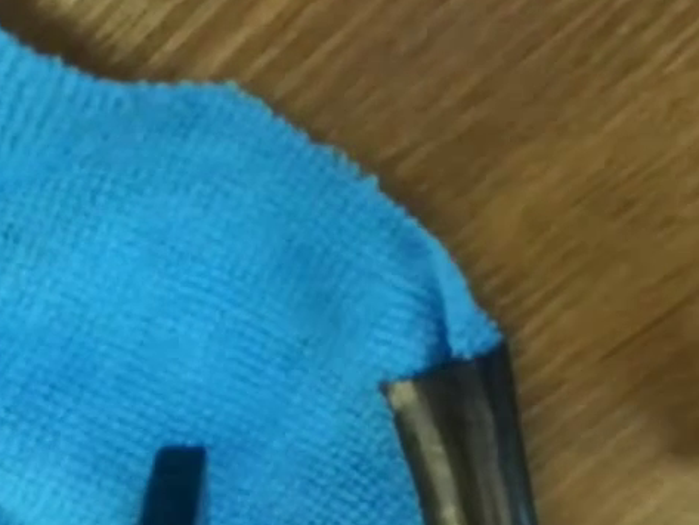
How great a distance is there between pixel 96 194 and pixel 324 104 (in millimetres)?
36

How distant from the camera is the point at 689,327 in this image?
168mm

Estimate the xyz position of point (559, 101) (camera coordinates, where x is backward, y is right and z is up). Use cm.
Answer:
(-16.0, 3.0, 2.3)

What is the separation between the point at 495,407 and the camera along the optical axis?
166 mm

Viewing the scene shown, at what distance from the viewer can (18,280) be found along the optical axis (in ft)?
0.540

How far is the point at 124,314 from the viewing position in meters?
0.166

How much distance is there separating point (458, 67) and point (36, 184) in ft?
0.208

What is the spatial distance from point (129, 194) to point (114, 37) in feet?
0.073

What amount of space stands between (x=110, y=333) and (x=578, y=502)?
8.1 cm

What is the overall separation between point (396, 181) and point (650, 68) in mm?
39

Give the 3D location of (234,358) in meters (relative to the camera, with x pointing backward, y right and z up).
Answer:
(-0.169, -0.018, -0.015)

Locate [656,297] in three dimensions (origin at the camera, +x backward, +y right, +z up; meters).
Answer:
(-0.167, 0.047, -0.006)

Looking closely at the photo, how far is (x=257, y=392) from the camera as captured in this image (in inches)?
6.70

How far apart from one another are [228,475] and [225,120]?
5.6cm

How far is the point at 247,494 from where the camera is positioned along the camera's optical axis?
0.173 m

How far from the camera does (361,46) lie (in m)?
0.159

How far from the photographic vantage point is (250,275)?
0.540ft

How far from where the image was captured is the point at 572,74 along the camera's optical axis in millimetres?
159
